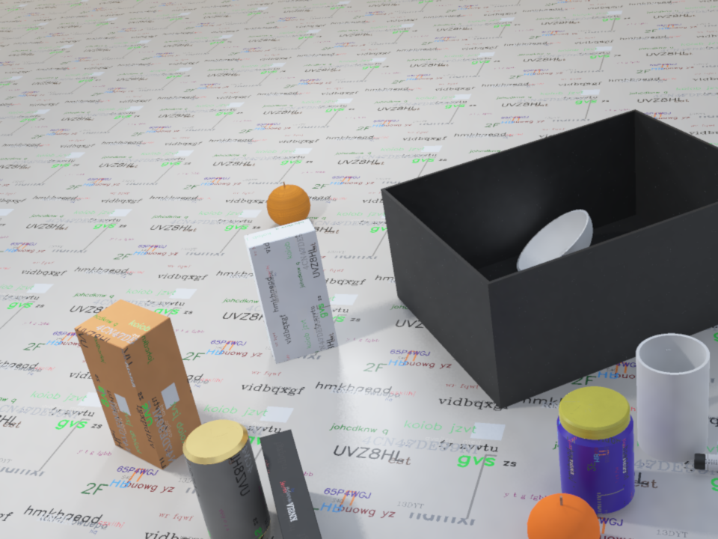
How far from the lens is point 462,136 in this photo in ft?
6.100

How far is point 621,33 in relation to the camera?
223.6 cm

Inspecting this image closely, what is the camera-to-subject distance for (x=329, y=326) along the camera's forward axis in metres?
1.291

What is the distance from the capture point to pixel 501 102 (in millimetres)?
1982

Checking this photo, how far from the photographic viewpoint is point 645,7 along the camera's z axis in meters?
2.371

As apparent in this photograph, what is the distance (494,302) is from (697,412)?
0.236m

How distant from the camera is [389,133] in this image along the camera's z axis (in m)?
1.928

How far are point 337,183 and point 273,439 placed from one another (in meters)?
0.811

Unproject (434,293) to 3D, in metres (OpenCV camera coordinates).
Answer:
(0.095, 0.030, 1.235)

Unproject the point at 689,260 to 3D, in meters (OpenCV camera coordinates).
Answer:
(0.389, -0.011, 1.157)

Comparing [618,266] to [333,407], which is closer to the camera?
[618,266]

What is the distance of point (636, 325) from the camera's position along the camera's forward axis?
1.169 metres

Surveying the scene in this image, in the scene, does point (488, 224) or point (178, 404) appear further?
point (488, 224)

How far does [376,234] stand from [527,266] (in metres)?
0.278

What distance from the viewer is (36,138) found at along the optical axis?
2.224 metres

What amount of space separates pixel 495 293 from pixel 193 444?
0.358 meters

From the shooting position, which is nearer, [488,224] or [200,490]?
[200,490]

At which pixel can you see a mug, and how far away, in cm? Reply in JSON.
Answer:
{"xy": [672, 397], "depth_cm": 98.4}
